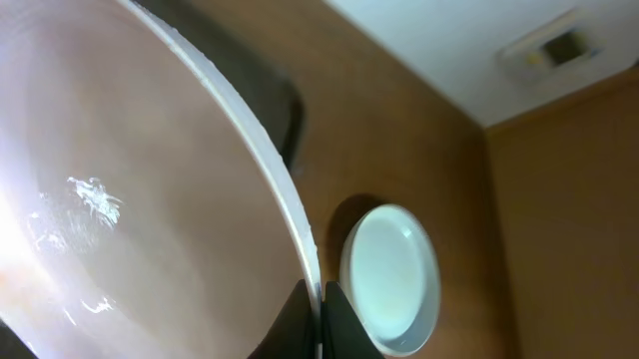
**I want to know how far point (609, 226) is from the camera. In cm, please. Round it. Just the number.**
57

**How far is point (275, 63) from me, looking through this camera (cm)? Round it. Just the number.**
42

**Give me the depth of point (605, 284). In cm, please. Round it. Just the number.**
55

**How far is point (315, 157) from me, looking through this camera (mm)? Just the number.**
422

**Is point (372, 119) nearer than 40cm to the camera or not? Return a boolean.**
false

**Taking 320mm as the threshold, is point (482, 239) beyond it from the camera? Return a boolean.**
true

